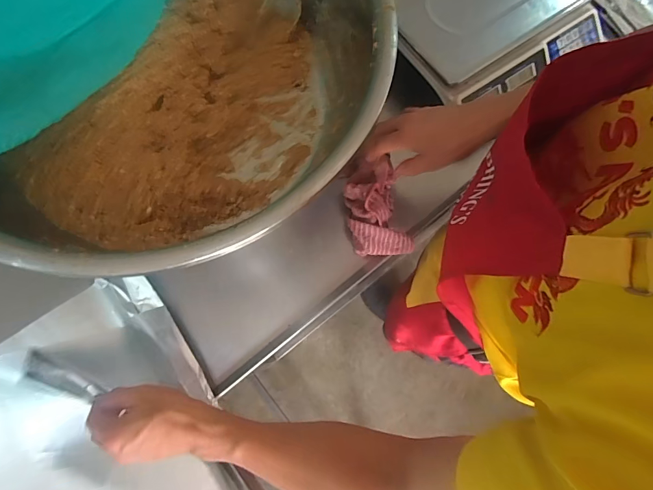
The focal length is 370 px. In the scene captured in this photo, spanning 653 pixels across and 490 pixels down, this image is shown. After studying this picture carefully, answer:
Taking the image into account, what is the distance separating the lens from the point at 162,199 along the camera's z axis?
0.552 meters

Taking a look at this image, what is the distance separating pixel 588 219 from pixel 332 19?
0.564m

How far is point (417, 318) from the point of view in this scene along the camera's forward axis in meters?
0.593

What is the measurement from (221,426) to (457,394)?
964 mm

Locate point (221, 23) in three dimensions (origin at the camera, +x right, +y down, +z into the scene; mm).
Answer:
(-188, -397, 655)

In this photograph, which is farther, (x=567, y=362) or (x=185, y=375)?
(x=185, y=375)

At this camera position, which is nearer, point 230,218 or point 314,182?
point 314,182

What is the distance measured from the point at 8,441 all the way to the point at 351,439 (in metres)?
0.530

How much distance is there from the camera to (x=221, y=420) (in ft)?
1.265

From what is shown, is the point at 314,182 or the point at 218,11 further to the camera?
the point at 218,11

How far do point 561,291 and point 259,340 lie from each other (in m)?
0.458

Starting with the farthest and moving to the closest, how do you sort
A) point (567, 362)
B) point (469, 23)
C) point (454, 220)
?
point (469, 23), point (454, 220), point (567, 362)

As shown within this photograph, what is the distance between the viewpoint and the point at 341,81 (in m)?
0.633

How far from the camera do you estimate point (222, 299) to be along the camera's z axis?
61.3 cm

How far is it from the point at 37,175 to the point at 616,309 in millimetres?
705

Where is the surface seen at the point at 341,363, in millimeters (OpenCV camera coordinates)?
(55, 425, 1312)

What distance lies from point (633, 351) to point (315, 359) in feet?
4.012

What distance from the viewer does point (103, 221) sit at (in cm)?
53.8

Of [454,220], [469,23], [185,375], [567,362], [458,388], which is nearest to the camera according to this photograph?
[567,362]

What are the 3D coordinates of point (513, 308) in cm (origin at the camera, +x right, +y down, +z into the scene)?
(14.6, 4.9, 28.4)

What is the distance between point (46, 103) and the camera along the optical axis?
0.525 m

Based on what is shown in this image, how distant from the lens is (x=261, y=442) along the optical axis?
37.1cm

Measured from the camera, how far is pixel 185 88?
61.8 centimetres
